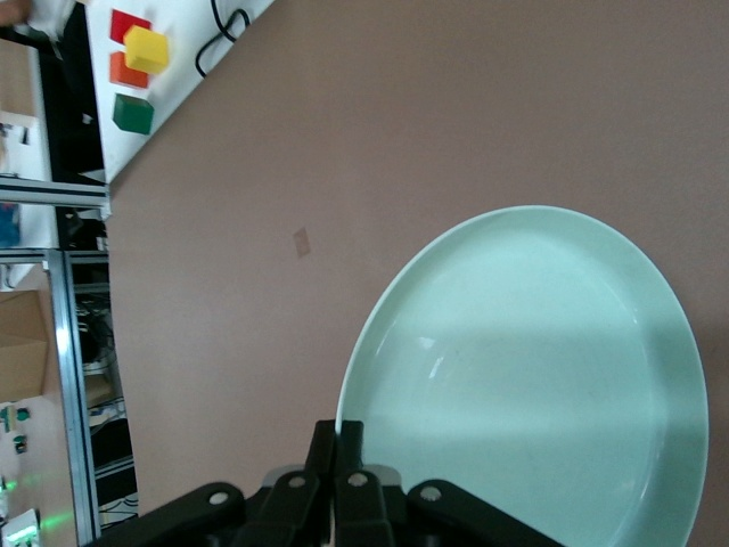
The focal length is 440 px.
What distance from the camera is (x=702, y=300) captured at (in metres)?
0.243

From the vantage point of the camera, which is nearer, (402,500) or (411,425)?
(402,500)

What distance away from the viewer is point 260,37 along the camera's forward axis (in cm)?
52.4

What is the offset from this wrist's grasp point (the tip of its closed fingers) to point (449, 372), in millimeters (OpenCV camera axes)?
(42, -26, 9)

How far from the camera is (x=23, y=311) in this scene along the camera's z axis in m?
1.700

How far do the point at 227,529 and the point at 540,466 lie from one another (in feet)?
0.433

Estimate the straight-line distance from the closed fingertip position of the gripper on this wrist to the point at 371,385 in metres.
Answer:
0.025

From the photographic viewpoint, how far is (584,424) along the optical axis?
18.8cm

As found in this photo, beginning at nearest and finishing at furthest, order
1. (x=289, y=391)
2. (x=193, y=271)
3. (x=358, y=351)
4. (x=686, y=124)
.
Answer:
(x=358, y=351)
(x=686, y=124)
(x=289, y=391)
(x=193, y=271)

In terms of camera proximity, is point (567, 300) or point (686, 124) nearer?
point (567, 300)

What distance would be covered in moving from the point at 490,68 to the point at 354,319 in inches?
9.71

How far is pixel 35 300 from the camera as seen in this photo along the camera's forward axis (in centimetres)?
175.4

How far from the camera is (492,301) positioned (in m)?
0.176

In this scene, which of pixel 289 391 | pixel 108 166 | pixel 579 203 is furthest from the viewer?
pixel 108 166

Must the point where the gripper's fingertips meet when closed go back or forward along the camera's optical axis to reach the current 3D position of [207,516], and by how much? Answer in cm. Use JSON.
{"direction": "back", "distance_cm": 6.2}

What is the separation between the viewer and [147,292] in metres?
0.814

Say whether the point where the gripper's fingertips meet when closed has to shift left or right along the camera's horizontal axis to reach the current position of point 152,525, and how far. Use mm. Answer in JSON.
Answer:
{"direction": "left", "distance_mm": 39}

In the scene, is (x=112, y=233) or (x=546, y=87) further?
(x=112, y=233)

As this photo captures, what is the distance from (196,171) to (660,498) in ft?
2.140

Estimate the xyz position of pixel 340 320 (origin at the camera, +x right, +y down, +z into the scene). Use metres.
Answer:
(-0.029, 0.043, 0.451)

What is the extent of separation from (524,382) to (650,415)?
0.069 metres

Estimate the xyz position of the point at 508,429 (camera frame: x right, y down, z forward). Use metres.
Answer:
(0.057, 0.061, 0.179)

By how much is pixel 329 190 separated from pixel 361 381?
0.316 meters

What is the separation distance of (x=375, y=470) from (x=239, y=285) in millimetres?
474

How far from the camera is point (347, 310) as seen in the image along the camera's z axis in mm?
442

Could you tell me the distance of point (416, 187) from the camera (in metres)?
0.376

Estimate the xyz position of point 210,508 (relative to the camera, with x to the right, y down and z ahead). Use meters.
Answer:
(-0.038, 0.055, 0.104)
